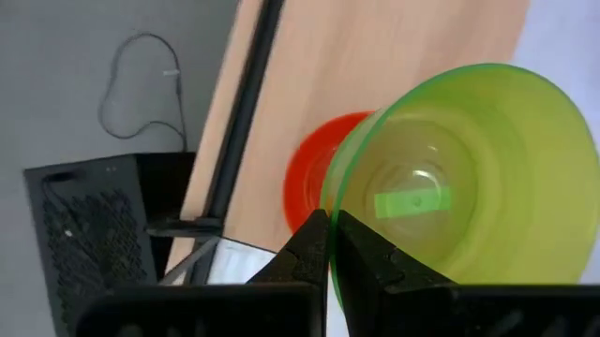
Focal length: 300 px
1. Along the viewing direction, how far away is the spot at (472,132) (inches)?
5.5 in
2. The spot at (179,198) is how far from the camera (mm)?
706 mm
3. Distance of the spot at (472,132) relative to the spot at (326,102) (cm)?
13.4 cm
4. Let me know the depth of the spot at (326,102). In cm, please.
25.4 cm
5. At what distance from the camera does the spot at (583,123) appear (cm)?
11.9 cm
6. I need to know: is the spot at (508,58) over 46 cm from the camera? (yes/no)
no
